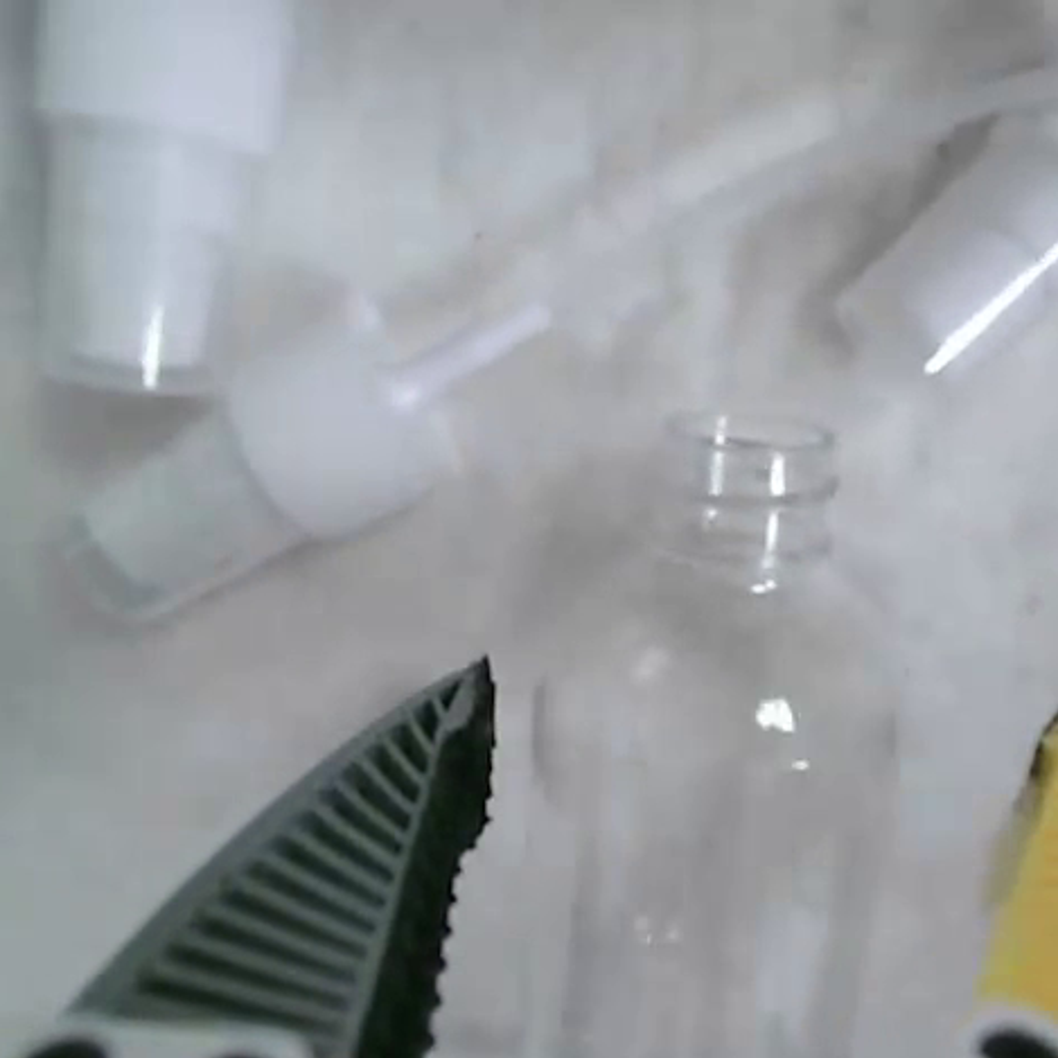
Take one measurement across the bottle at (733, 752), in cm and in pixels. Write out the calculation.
Actual size: about 5.1 cm
Opposite edges: (532, 742), (891, 760)
Apparent size = sqrt((891 - 532)^2 + (760 - 742)^2) = 359 px
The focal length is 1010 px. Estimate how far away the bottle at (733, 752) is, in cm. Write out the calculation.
Distance = focal length * actual size / apparent size = 1010 * 5.1 / 359 = 14.3 cm
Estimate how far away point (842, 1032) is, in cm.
15.9
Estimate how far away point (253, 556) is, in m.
0.124
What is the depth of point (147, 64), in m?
0.103
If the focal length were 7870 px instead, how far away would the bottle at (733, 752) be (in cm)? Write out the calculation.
Distance = focal length * actual size / apparent size = 7870 * 5.1 / 359 = 111.8 cm
